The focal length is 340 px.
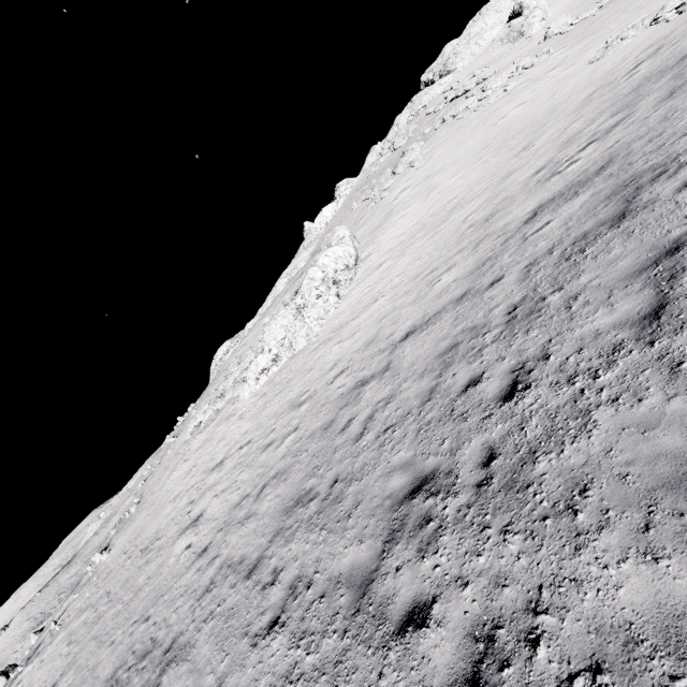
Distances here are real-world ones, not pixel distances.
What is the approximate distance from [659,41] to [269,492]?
26102mm

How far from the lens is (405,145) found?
37.6 m

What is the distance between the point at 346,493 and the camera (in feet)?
24.4

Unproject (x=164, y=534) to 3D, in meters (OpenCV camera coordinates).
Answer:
(-7.94, 8.46, 15.26)

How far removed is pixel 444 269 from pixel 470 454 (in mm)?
9422

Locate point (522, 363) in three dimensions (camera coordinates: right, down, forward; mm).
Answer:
(3272, 364, 6289)

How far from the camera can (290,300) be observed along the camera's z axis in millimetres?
21719

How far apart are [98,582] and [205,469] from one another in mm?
8311

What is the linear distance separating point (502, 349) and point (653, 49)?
64.9 feet

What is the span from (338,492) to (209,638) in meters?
4.09

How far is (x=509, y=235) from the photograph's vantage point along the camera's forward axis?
1162 centimetres

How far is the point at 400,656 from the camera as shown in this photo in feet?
13.1

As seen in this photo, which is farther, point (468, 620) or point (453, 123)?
point (453, 123)

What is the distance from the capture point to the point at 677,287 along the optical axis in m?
5.02

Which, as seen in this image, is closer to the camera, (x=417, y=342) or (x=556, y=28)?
(x=417, y=342)

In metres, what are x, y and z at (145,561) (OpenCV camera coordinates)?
(-8.42, 9.29, 14.61)

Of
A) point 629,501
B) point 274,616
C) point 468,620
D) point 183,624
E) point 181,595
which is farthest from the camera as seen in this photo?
point 181,595

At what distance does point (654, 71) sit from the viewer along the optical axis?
1394 cm

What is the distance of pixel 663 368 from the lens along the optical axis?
13.9 feet

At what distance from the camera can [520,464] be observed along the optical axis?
474 centimetres

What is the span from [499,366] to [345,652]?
522 centimetres

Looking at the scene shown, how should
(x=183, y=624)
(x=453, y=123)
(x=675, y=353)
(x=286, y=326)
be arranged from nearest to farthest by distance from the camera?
(x=675, y=353)
(x=183, y=624)
(x=286, y=326)
(x=453, y=123)
